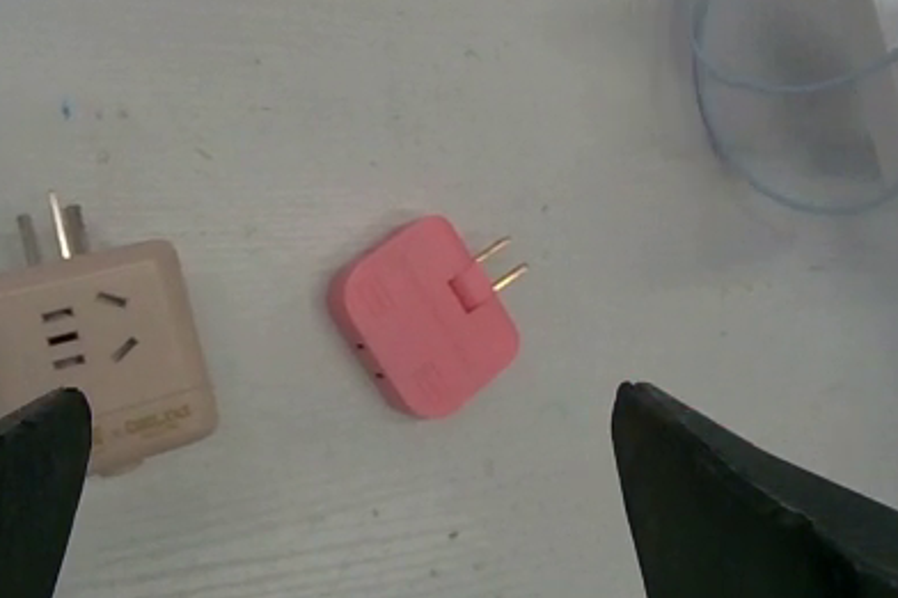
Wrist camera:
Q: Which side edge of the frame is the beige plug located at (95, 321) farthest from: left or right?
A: right
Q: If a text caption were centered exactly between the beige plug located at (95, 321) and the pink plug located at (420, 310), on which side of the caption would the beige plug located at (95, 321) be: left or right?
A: left
